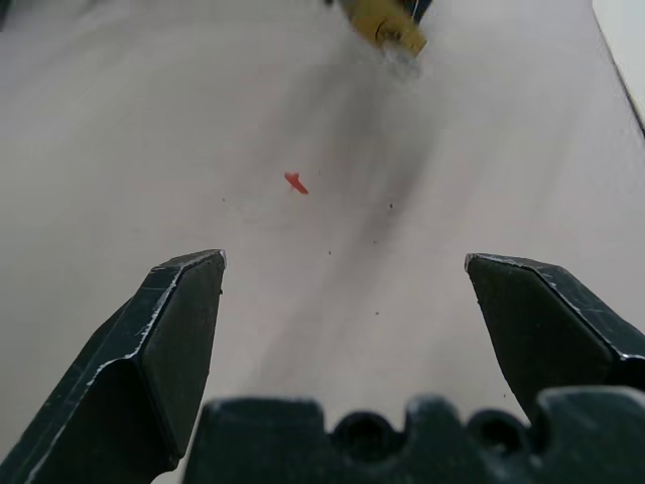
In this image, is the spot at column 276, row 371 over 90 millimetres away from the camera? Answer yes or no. yes
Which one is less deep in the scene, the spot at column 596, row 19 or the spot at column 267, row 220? the spot at column 267, row 220
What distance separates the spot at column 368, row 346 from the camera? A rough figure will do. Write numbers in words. one hundred seventy-four millimetres
